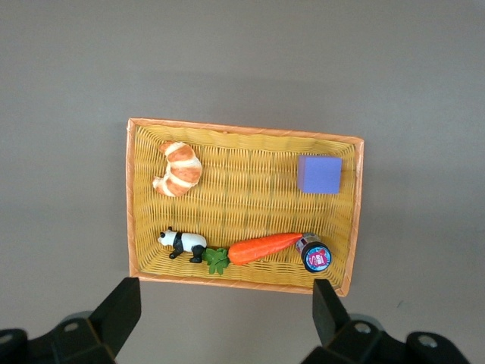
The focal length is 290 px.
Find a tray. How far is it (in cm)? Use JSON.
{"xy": [132, 197], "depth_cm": 50.2}
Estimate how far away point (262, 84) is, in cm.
53.3
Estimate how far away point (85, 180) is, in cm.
55.8
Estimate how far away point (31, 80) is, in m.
0.531
